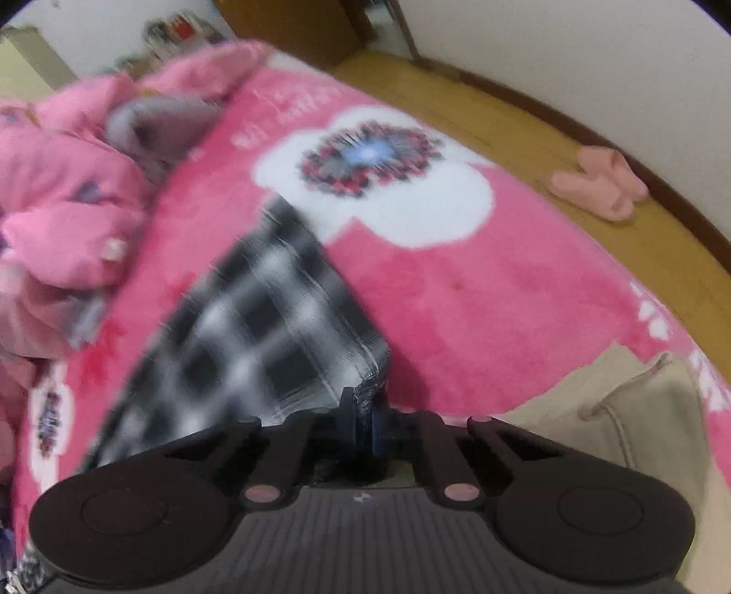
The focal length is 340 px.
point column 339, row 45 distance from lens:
171 cm
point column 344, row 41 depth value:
171 cm
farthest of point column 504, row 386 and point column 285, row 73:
point column 285, row 73
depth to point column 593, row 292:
16 cm
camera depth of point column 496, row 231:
21 cm
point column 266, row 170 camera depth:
36 cm
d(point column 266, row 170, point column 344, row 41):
210 cm
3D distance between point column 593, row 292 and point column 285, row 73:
68 cm
